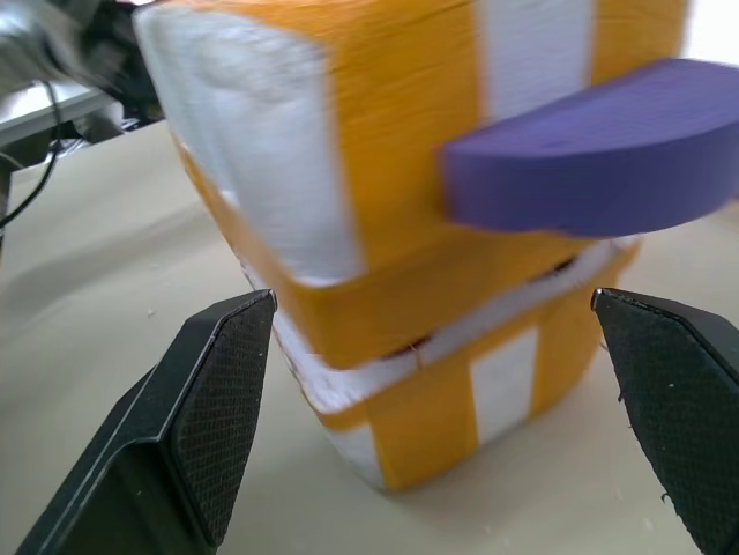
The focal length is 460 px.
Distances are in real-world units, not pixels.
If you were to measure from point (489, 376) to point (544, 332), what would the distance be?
3.1cm

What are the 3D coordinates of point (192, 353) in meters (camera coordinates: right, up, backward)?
(-0.027, -0.012, -0.070)

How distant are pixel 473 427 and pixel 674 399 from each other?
0.161 m

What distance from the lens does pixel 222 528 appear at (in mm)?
69

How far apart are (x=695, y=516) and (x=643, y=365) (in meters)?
0.025

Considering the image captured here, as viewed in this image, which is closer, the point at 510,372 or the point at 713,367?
the point at 713,367

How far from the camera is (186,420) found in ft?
0.201

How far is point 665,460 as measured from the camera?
0.076 metres

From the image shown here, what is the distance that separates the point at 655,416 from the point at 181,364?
0.080m

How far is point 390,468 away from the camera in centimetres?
21.4

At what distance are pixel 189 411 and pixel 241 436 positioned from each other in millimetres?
18

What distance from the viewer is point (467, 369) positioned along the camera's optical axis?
192 millimetres

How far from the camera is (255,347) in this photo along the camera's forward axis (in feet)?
0.293

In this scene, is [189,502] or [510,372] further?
[510,372]

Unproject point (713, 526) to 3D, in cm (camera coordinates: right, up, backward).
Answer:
(5.0, -3.6, -6.6)

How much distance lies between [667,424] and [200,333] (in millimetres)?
80

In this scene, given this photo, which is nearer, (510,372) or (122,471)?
(122,471)

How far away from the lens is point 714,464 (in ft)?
0.216

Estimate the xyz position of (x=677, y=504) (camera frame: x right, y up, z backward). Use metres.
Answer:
(0.050, -0.037, -0.073)

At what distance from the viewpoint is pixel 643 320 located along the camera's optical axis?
0.281 feet

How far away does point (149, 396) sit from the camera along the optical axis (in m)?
0.063
